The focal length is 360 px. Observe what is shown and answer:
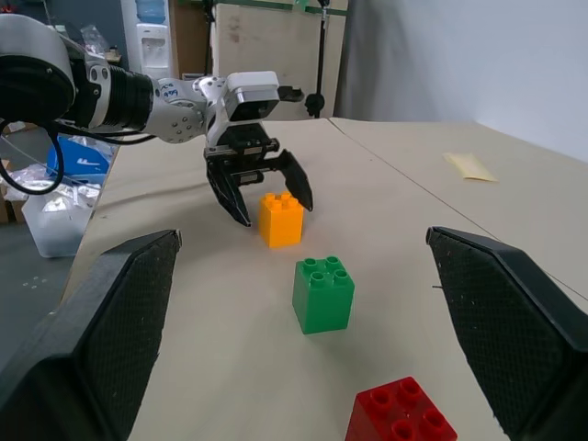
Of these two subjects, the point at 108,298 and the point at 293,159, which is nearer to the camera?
the point at 108,298

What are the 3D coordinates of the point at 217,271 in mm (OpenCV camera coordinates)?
(-57, 42, 292)

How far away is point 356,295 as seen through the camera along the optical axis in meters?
0.275

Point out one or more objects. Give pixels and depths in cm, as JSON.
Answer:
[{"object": "red block", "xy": [400, 421], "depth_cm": 14.3}]

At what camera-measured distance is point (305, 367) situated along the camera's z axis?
21.4 cm

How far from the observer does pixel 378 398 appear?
15.5 cm

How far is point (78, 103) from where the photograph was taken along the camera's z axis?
29.7cm

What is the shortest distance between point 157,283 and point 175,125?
316mm

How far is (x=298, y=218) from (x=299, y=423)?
0.577 feet

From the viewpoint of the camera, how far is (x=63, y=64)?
26.5cm

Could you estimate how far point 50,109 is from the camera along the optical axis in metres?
0.269

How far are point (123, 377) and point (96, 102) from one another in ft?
0.987

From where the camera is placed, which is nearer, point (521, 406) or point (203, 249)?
point (521, 406)

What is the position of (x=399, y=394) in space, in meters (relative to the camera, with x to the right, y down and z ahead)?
(0.048, 0.077, 0.156)

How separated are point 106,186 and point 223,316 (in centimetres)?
24.9

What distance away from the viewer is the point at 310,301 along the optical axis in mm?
228

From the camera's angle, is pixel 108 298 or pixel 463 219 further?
pixel 463 219

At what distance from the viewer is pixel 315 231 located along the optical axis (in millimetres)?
357
